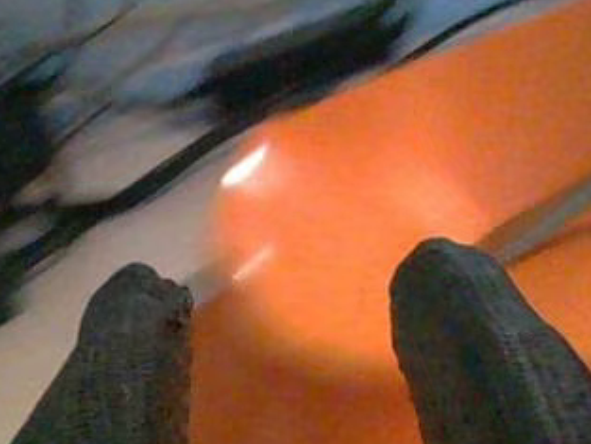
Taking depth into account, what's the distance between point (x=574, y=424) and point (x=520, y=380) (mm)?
~6 mm
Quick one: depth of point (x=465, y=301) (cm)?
~8.3 cm
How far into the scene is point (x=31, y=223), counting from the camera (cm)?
~45.4 cm
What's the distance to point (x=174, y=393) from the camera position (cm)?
~8.2 cm
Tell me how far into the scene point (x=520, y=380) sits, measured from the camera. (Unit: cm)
~7.0 cm
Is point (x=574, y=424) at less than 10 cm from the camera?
Yep
